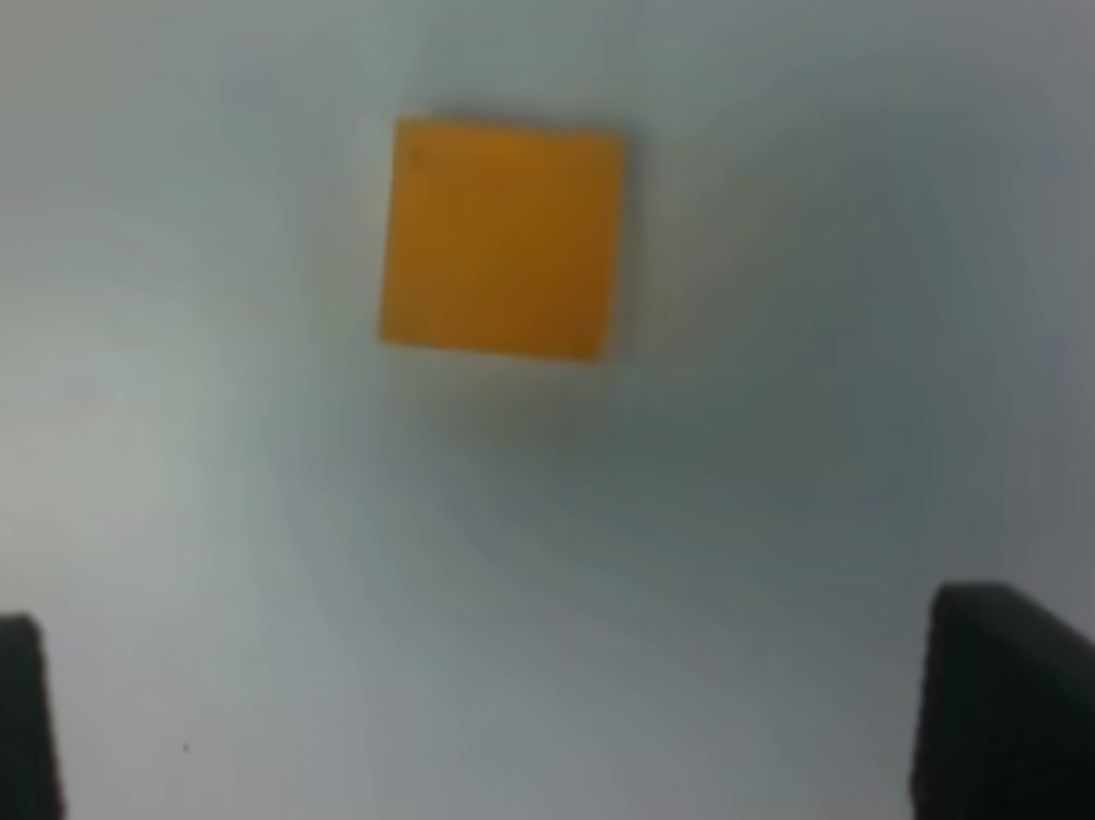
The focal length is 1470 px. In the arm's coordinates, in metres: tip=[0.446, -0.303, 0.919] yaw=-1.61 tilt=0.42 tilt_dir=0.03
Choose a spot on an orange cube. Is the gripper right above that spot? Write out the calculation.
Orange cube: at (502, 246)
Going straight down, the gripper lands at: (460, 480)
Gap right in the picture ≈ 0.007 m
Gap up in the picture ≈ 0.045 m
Picture right, in the arm's axes = (cos(yaw), sin(yaw)) = (cos(-1.61), sin(-1.61)) = (-0.039, -0.999)
Picture up, in the arm's axes = (-sin(yaw), cos(yaw)) = (0.999, -0.039)
Move = gap right × picture right + gap up × picture up = 0.007 × (-0.039, -0.999) + 0.045 × (0.999, -0.039) = (0.045, -0.009) m
New position = tip + move = (0.446, -0.303) + (0.045, -0.009) = (0.491, -0.312) m
Length of the move = √(0.045² + (-0.009)²) = 0.046 m
Lined up (within 0.02 m)? 0.046 ≥ 0.02, so no
